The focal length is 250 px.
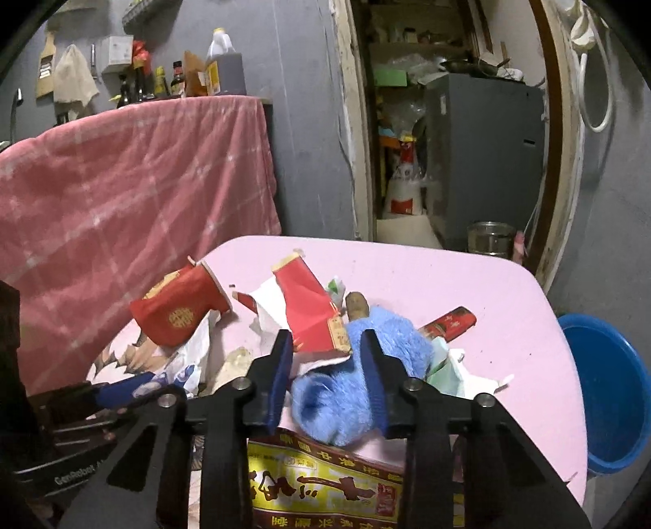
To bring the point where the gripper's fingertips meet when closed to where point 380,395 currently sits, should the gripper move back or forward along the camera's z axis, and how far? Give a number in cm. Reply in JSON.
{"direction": "back", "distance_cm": 5.2}

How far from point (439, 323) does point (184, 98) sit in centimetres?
48.8

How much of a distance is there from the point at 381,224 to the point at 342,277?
4.235 ft

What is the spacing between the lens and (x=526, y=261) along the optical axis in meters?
0.783

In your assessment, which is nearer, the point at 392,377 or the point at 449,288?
the point at 392,377

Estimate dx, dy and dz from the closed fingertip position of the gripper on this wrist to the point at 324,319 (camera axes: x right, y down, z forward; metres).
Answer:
(0.000, -0.007, 0.019)

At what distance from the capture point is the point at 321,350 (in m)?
0.115

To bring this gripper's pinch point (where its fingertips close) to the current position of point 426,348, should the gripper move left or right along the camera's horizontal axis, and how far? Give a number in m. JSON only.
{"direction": "right", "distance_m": 0.056}

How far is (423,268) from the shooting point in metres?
0.262

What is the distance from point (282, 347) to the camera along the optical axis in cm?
10.2

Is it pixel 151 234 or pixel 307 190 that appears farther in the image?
pixel 307 190

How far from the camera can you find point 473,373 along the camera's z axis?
14.6cm

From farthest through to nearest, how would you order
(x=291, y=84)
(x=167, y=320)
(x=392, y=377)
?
(x=291, y=84) > (x=167, y=320) > (x=392, y=377)

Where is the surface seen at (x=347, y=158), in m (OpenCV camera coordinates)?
(0.069, -0.314, 0.650)

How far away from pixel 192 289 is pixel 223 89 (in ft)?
1.754

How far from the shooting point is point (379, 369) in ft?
0.283

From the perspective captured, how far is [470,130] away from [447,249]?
0.576 meters

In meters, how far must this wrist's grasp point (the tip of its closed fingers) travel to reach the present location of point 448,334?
0.110

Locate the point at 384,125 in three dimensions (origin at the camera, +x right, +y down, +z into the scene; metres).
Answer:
(0.373, -0.884, 1.298)

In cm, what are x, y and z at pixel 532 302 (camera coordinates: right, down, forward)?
(21.6, 3.3, 18.9)

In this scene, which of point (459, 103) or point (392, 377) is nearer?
point (392, 377)

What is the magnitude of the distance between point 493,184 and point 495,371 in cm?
105.4

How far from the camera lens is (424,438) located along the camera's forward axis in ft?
0.166

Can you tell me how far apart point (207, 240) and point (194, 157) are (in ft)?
0.490

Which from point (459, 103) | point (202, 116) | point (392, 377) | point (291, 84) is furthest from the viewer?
point (459, 103)

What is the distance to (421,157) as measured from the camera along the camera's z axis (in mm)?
1407

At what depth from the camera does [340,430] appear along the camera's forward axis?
93 millimetres
